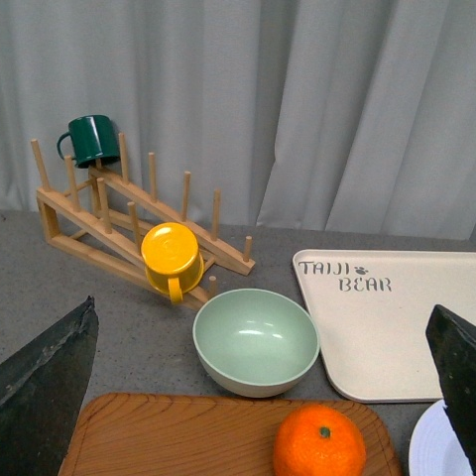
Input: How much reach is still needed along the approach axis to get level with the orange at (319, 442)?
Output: Close to 10.7 cm.
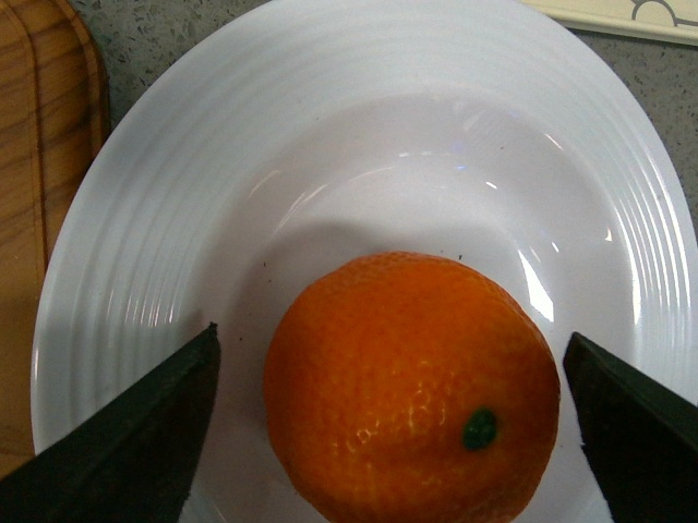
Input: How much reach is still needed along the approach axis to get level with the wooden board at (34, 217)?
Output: Close to 2.2 cm.
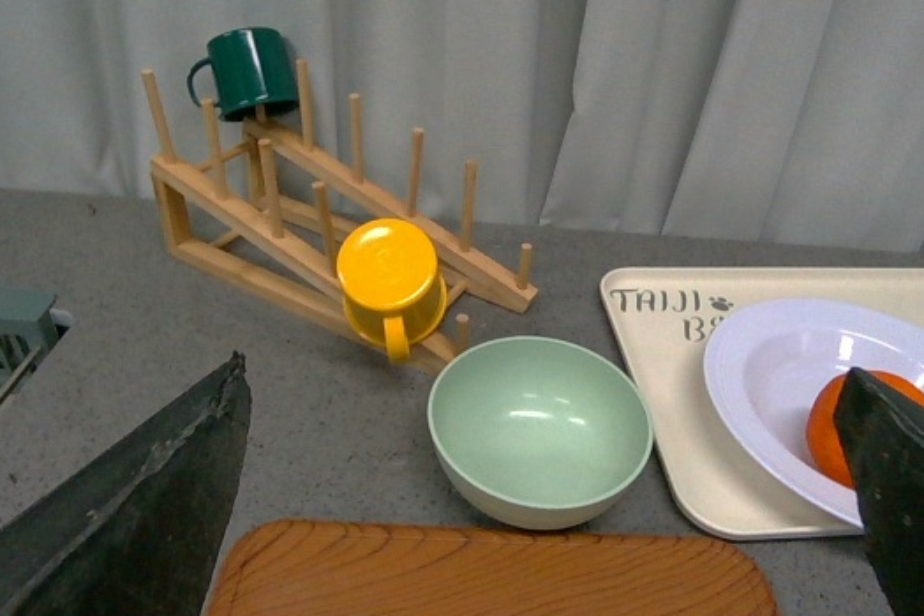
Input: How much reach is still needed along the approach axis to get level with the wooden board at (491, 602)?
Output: Close to 15.1 cm.
